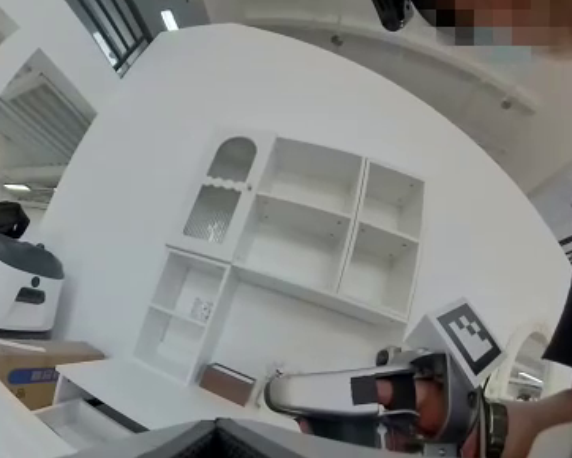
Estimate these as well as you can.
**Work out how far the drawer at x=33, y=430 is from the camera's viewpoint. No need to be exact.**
0.16 metres

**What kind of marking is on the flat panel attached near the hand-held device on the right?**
It has a black-and-white square marker with a blocky, pixel-like pattern.

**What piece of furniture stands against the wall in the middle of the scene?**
A white desk with shelves above

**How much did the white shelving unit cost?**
The photo can't show what the shelving unit cost.

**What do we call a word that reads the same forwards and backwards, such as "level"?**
A word like that is called a palindrome.

